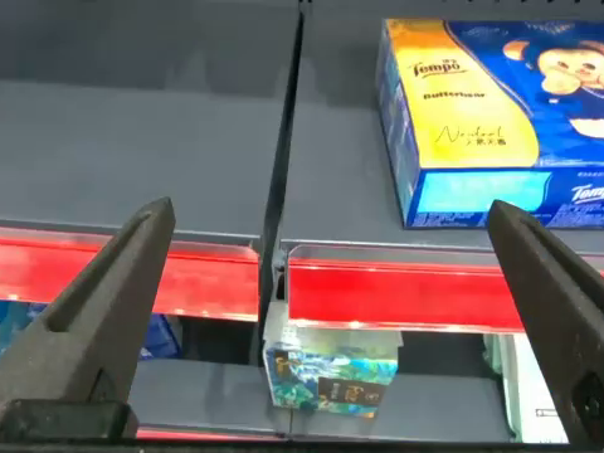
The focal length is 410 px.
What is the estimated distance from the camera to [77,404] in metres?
0.062

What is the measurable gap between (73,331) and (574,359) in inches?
3.83

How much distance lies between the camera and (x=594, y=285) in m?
0.087

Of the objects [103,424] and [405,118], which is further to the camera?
[405,118]

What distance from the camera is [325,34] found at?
0.375 meters

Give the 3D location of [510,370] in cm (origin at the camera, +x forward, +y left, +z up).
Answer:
(55.5, -28.1, -19.5)

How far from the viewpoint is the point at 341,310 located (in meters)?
0.228

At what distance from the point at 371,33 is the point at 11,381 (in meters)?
0.389

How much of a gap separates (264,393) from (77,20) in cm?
50.5

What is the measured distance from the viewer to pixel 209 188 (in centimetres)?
24.6

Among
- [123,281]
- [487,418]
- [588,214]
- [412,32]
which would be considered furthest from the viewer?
[487,418]

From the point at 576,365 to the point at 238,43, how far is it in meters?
0.351

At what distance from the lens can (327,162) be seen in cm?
26.4

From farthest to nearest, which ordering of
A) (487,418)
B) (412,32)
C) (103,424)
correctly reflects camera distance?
(487,418)
(412,32)
(103,424)

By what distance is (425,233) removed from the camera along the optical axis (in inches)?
8.82

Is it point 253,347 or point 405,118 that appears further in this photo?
point 253,347

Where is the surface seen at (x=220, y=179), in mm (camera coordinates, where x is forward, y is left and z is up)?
(251, 50, 29)

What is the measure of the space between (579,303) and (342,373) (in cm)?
38.0

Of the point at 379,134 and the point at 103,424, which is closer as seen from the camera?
the point at 103,424

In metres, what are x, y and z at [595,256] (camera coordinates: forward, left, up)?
(0.213, -0.152, -0.015)

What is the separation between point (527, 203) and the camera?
20.8 centimetres

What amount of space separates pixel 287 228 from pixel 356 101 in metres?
0.133

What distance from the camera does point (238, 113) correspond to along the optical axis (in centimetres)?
29.3
